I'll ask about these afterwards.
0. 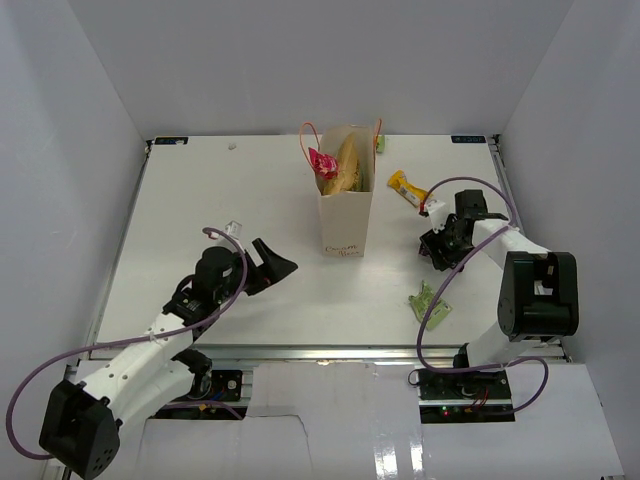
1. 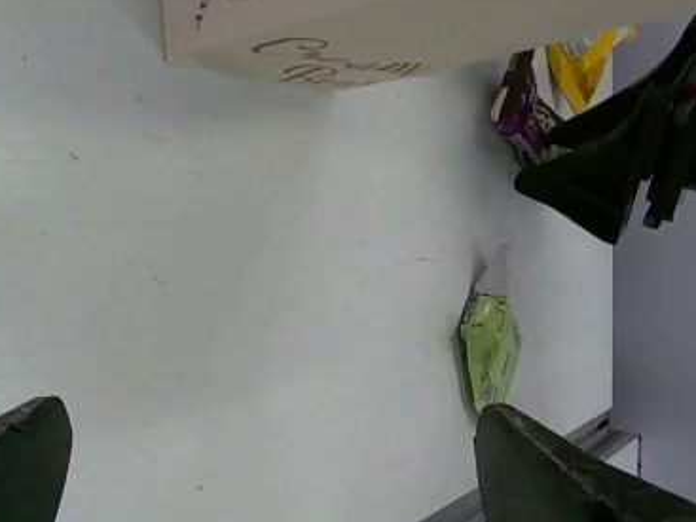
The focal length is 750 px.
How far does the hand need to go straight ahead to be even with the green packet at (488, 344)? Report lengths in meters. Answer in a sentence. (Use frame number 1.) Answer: The green packet at (488, 344) is 0.218 meters ahead.
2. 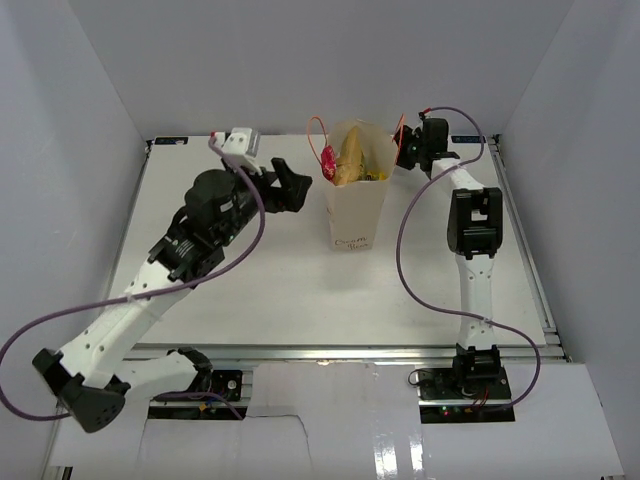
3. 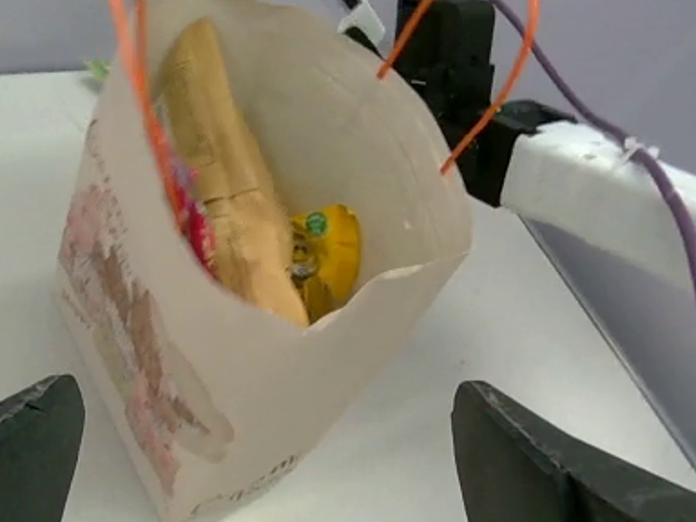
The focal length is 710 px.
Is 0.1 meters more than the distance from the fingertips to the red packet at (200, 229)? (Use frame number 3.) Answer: nope
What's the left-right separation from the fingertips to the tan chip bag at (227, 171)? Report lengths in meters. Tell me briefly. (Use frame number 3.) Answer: 0.027 meters to the left, roughly.
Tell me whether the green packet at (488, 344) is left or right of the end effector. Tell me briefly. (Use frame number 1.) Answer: Right.
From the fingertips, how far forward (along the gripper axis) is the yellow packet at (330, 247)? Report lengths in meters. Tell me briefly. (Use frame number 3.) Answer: The yellow packet at (330, 247): 0.206 meters.
